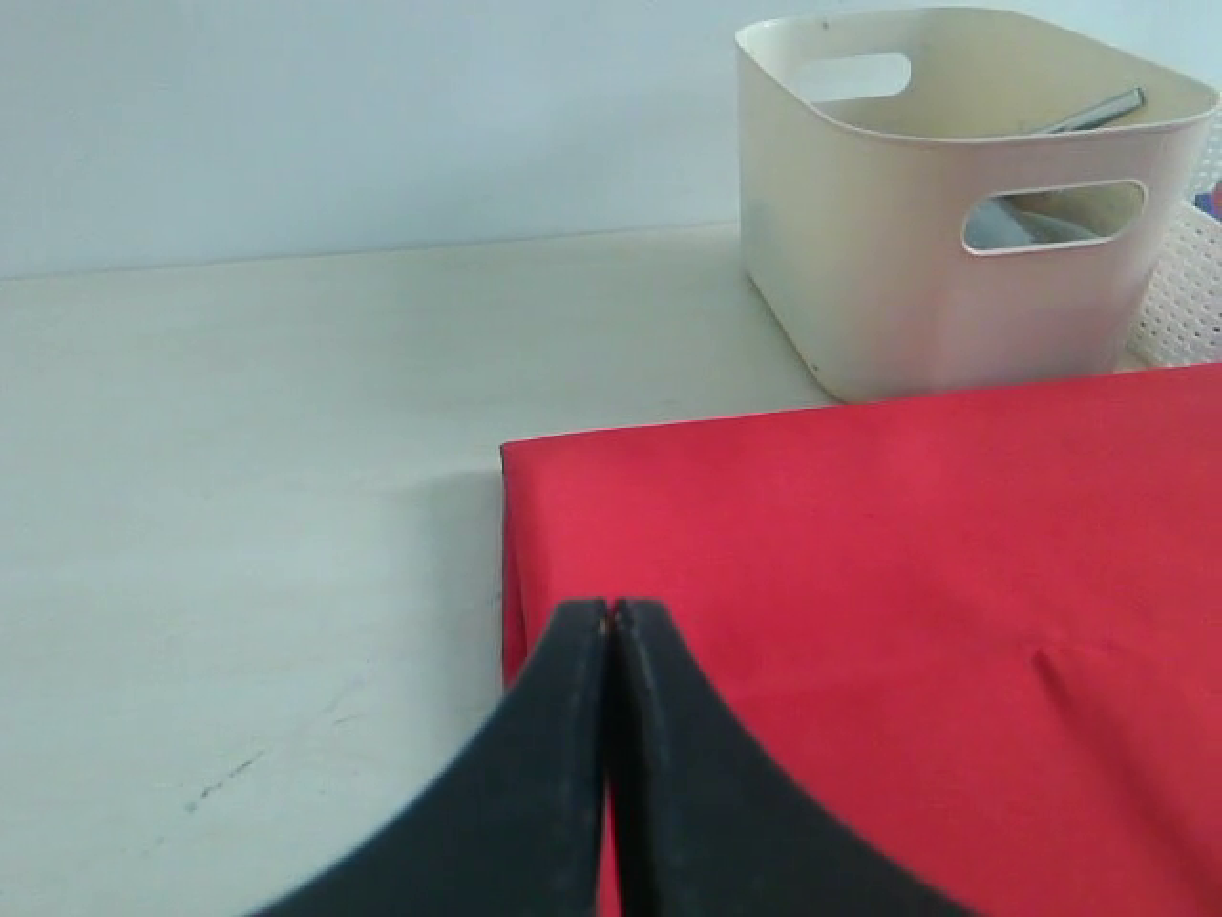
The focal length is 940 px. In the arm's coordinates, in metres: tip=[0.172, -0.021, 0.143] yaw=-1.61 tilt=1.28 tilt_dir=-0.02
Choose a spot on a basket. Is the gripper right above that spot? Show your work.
Basket: pixel (863, 190)
Where the gripper would land: below the picture
Offset right in the picture ≈ 0.105 m
Offset up in the picture ≈ 0.307 m
Picture right, in the arm's axes = (cos(yaw), sin(yaw)) = (cos(-1.61), sin(-1.61)) = (-0.039, -0.999)
Picture up, in the arm's axes = (-sin(yaw), cos(yaw)) = (0.999, -0.039)
Move = offset right × picture right + offset up × picture up = 0.105 × (-0.039, -0.999) + 0.307 × (0.999, -0.039) = (0.303, -0.117) m
Target = tip + move = (0.172, -0.021) + (0.303, -0.117) = (0.475, -0.138) m
Distance to move = √(0.303² + (-0.117)²) = 0.325 m
Lined up (within 0.02 m)? 0.325 ≥ 0.02, so no
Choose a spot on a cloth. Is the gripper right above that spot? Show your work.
Cloth: pixel (948, 600)
Where the gripper would land: below the picture
Offset right in the picture ≈ 0.117 m
Offset up in the picture ≈ 0.165 m
Picture right, in the arm's axes = (cos(yaw), sin(yaw)) = (cos(-1.61), sin(-1.61)) = (-0.039, -0.999)
Picture up, in the arm's axes = (-sin(yaw), cos(yaw)) = (0.999, -0.039)
Move = offset right × picture right + offset up × picture up = 0.117 × (-0.039, -0.999) + 0.165 × (0.999, -0.039) = (0.160, -0.123) m
Target = tip + move = (0.172, -0.021) + (0.160, -0.123) = (0.332, -0.144) m
Distance to move = √(0.160² + (-0.123)²) = 0.202 m
Lined up (within 0.02 m)? 0.202 ≥ 0.02, so no
